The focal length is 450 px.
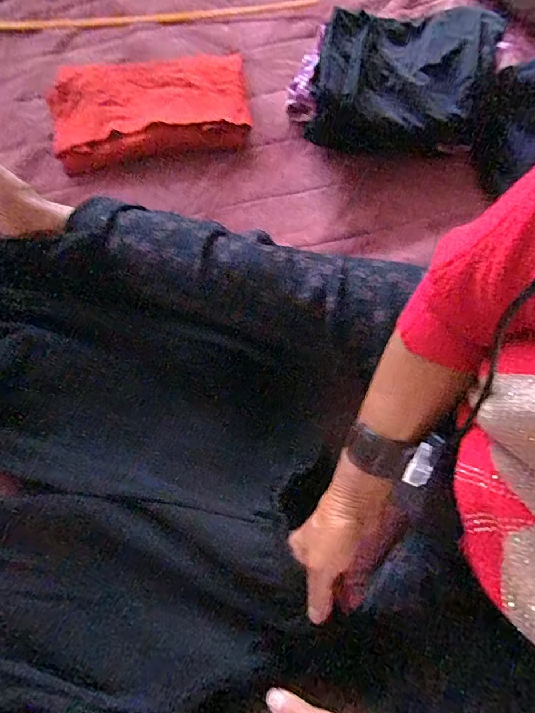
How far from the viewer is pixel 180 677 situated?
45.4cm

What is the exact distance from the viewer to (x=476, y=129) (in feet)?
2.127

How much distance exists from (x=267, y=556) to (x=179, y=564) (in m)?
0.102

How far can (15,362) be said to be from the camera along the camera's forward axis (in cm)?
61.2

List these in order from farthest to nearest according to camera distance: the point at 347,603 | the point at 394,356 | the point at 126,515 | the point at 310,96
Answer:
the point at 310,96 → the point at 126,515 → the point at 347,603 → the point at 394,356

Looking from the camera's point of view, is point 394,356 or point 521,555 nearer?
point 521,555

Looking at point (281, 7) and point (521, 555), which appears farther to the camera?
point (281, 7)

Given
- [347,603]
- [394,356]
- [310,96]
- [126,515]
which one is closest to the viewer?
[394,356]

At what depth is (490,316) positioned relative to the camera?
0.278m

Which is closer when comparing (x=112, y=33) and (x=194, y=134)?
(x=194, y=134)

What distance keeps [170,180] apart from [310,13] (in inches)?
16.26

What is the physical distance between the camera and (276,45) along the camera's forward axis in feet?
2.575

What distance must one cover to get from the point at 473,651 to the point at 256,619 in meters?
0.203

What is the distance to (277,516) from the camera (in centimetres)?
48.6

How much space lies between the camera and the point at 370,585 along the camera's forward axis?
0.451 m

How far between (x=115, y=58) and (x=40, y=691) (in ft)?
3.154

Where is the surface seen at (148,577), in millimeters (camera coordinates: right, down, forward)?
(-132, 246, 498)

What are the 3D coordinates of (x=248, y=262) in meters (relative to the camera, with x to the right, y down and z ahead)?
(-0.023, -0.111, 0.530)

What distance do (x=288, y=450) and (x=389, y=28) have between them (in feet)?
2.133

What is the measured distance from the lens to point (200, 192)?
0.704m

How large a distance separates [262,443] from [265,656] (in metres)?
0.210

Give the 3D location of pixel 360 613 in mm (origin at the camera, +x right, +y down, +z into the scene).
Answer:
(91, 252, 440)

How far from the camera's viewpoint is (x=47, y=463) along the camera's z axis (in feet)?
1.836
